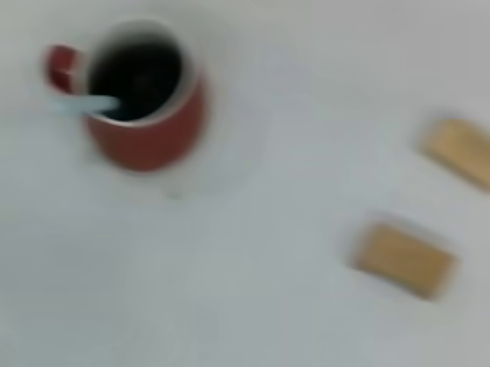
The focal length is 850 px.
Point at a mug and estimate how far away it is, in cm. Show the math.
Position in the image: (143, 66)
Endpoints: (100, 40), (186, 153)
Size in the image = √((186 - 100)² + (153 - 40)²) = 142 px
True size ≈ 10.1 cm
Depth = focal length × true size / size in the image = 850 × 10.1 / 142 = 60.5 cm
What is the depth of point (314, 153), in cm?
62.7
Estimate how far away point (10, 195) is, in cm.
64.7
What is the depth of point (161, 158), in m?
0.62
